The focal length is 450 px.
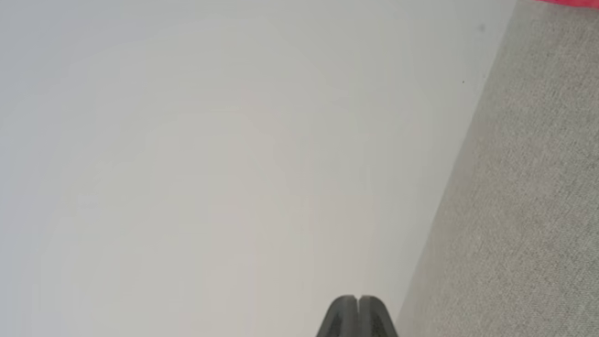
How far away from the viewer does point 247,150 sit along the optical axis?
1.959 ft

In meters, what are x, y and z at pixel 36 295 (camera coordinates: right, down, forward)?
(-0.361, 0.176, 0.646)

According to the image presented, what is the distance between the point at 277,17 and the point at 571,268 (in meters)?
0.446

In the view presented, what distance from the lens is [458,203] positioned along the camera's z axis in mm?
338

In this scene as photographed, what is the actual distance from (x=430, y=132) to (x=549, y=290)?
1.361 feet

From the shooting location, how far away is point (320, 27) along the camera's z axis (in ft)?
1.812

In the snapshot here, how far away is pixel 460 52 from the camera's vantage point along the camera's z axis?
1.826 ft

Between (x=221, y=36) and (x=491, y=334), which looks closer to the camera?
(x=491, y=334)

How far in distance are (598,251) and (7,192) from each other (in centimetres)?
64.3

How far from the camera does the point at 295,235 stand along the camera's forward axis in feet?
2.029

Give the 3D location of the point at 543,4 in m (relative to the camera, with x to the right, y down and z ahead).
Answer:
(0.150, -0.101, 0.274)

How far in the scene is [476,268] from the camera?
0.278 metres

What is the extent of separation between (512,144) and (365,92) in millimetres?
321

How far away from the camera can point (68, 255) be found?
63.1 cm

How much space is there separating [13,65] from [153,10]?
0.539ft

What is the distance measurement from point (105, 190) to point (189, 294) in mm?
178

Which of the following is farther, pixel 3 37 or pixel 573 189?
pixel 3 37

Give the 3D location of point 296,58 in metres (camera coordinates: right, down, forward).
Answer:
(0.000, -0.129, 0.563)

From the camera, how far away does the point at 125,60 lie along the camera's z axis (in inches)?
22.05

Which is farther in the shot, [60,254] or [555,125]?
[60,254]

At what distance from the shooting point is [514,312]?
8.76 inches
